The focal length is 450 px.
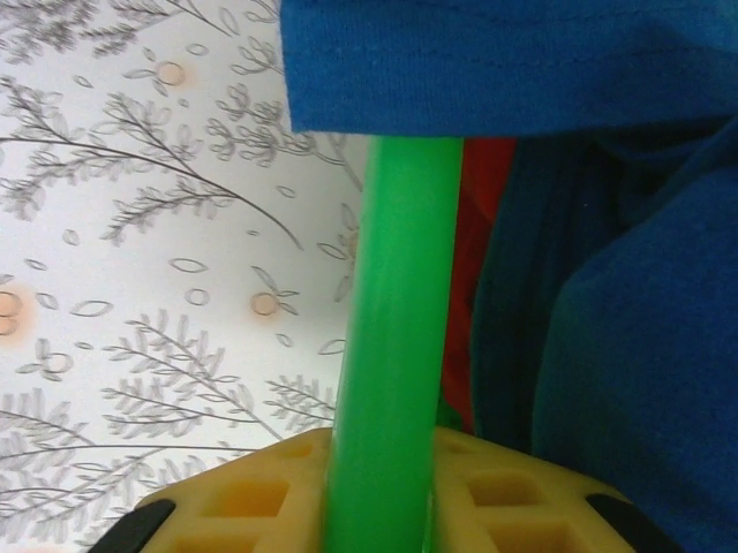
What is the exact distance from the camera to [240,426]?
0.150m

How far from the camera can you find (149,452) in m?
0.142

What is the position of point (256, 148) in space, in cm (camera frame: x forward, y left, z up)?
(16.5, 4.2, 4.7)

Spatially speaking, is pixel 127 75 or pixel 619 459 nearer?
pixel 619 459

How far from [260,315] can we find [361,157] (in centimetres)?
7.2

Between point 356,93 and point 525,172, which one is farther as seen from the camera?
point 525,172

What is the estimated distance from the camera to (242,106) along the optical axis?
16.6 cm

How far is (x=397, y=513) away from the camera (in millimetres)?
62

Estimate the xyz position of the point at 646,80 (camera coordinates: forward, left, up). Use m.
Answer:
(0.061, -0.037, 0.027)

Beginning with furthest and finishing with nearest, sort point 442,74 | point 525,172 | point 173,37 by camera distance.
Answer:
1. point 173,37
2. point 525,172
3. point 442,74

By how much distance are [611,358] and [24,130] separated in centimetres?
17.8

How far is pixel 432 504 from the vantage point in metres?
0.067

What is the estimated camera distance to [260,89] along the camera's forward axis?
0.168 metres

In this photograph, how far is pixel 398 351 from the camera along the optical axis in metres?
0.062

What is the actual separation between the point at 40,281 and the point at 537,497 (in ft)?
0.499

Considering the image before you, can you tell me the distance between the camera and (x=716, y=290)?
0.052 m

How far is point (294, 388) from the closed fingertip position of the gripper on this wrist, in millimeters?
70

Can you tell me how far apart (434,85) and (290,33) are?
1.9cm

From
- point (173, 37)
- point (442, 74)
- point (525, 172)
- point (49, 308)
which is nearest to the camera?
point (442, 74)

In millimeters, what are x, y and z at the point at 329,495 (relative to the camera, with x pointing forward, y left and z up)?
(65, 6, -32)

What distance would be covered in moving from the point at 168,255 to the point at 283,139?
0.059m

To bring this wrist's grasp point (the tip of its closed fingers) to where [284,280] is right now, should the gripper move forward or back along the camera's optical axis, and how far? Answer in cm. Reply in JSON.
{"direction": "forward", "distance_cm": 6.8}

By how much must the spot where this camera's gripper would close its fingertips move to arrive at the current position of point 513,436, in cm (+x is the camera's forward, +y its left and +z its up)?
(0.0, -2.8, 0.2)

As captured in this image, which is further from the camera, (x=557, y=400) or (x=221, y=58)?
(x=221, y=58)

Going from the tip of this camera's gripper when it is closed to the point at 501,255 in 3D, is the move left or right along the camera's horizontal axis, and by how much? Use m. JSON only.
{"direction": "right", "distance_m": 0.023}

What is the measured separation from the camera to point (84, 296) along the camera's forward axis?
0.143 metres

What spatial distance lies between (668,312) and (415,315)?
31 mm
